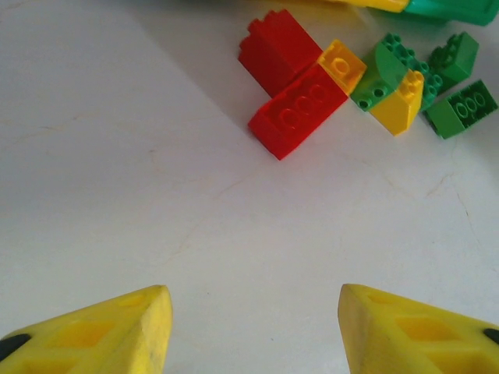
If the red lego at <277, 51> and the green brick at <458, 112> swapped places, which way would the green brick at <458, 112> have to move across the image, left or right?

left

If someone meant to list the red lego at <277, 51> and the green brick at <458, 112> from right to left but mistakenly went left to right, which would they name first, the green brick at <458, 112> or the red lego at <277, 51>?

the red lego

